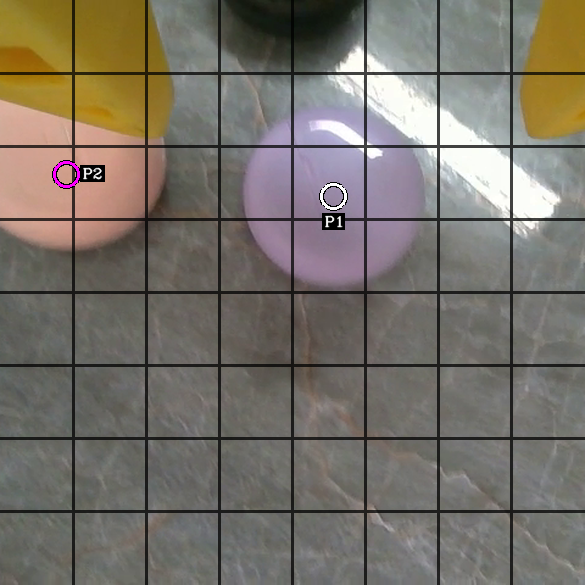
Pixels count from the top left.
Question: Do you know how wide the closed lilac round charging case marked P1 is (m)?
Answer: approximately 0.05 meters

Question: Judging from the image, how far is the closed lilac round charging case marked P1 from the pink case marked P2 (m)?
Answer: approximately 0.07 meters

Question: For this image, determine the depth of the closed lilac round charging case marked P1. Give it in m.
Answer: approximately 0.12 meters

